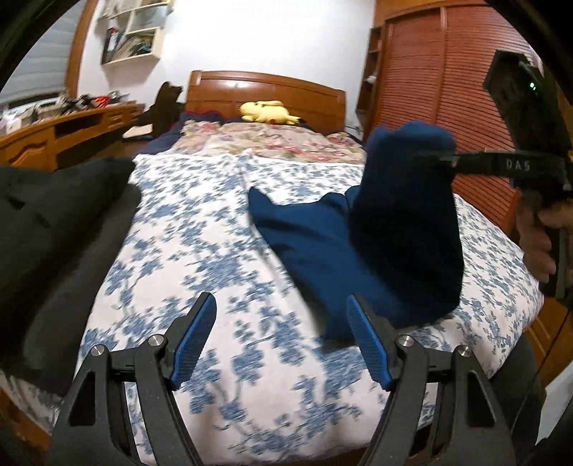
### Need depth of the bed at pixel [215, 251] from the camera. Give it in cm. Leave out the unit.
28.4

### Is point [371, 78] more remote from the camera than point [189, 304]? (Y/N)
Y.

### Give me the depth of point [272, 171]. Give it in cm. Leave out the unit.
60.9

